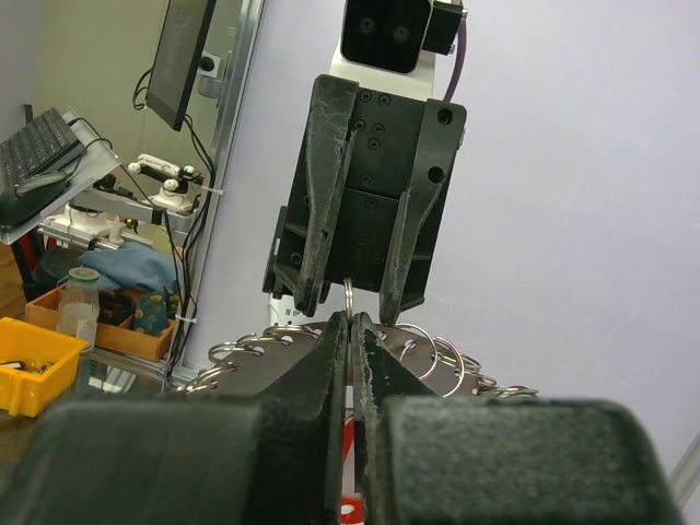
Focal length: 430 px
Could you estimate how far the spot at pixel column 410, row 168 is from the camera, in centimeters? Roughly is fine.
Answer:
Approximately 22 cm.
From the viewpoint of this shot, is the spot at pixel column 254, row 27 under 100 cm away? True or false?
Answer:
True.
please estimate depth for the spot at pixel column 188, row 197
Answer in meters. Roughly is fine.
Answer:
Approximately 1.85 m.
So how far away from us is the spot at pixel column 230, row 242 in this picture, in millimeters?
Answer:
Approximately 797 mm.
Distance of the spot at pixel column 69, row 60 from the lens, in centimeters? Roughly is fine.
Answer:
Approximately 218 cm.
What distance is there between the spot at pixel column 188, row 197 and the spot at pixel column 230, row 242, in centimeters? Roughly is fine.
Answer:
Approximately 119 cm.
